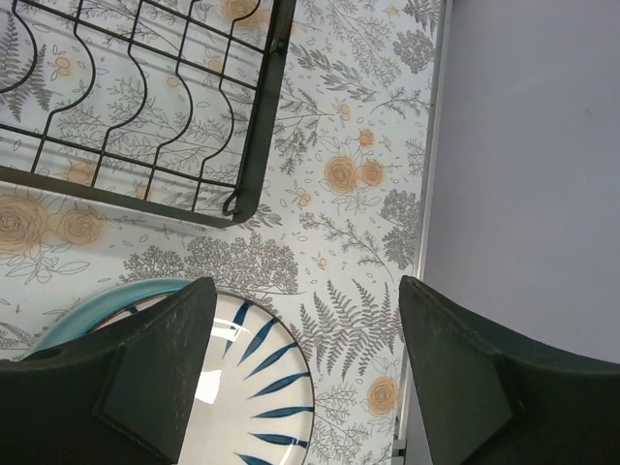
Estimate the real-world distance between the point at (182, 315) and the striped plate located at (247, 387). Tell me briefly.

Looks like 21.8 cm.

Which of the point at (530, 15) and the striped plate located at (247, 387) is the camera farther from? Answer in a sentence.

The point at (530, 15) is the more distant one.

The point at (303, 447) or the point at (150, 387), farther from camera? Answer in a sentence.

The point at (303, 447) is farther.

